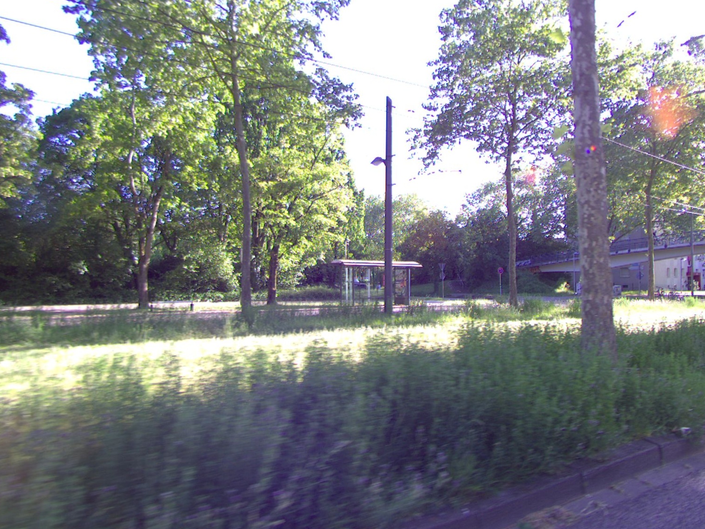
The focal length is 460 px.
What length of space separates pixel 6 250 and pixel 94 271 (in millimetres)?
4402

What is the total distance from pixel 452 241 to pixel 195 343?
42.9m

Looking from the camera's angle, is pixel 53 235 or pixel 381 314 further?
pixel 53 235

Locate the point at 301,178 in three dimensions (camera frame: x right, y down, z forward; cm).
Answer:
(-271, -441, 2464)

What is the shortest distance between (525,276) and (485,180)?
19.1 metres

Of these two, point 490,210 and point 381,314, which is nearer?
point 381,314

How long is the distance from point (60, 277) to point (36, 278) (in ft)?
3.90

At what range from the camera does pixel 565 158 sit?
5.53 metres

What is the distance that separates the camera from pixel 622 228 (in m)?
59.4

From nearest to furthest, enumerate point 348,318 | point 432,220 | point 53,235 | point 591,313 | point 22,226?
point 591,313
point 348,318
point 53,235
point 22,226
point 432,220

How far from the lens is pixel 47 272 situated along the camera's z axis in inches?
1217

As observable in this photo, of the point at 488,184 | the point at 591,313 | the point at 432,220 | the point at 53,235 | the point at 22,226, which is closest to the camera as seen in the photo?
the point at 591,313

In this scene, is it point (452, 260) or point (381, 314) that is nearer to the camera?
point (381, 314)

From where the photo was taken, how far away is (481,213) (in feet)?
204

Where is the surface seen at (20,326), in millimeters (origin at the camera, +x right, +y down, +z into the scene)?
(-7079, 1271, 9591)

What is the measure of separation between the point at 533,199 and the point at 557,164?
60.4 meters

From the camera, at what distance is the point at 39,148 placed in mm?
25910

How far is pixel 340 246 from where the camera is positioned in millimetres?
41891

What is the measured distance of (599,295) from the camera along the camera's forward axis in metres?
5.09

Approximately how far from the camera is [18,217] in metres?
29.5

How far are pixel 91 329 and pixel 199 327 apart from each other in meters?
2.36

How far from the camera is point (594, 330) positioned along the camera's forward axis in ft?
15.8

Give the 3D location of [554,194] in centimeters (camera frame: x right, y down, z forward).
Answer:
(2611, -862, 6077)
